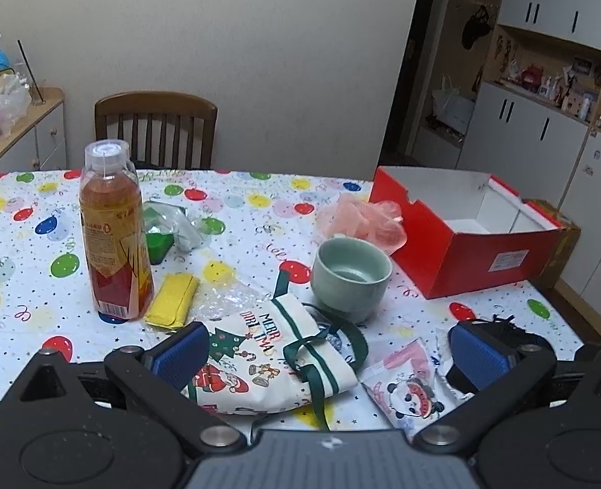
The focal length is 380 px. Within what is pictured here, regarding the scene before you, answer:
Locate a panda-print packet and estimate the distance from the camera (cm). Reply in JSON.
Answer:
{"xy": [410, 391], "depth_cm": 32.0}

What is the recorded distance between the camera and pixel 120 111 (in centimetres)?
115.1

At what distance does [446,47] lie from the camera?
2809mm

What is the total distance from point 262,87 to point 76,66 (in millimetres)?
702

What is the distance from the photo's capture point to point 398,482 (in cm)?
4.8

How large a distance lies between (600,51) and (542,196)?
1.012 metres

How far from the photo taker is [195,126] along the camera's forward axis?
124.4cm

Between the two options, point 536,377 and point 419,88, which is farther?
point 419,88

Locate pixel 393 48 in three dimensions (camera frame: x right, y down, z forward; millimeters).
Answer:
(363, -787, 1332)

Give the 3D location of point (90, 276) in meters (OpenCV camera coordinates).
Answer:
(-0.224, 0.035, 0.355)

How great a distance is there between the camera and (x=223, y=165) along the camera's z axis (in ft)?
4.680

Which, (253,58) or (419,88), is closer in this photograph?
(253,58)

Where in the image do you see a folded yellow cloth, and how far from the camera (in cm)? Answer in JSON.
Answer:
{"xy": [173, 300], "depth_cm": 39.8}

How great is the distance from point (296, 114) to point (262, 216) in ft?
2.940

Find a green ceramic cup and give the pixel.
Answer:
(353, 272)

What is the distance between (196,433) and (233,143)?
141.4 cm

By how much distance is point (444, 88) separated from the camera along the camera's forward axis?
9.733 ft

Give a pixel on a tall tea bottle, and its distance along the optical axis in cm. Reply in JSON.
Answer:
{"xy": [114, 232], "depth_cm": 32.6}

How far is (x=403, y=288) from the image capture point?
0.511 meters

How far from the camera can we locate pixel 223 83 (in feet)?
4.096

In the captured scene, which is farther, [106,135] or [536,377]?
[106,135]
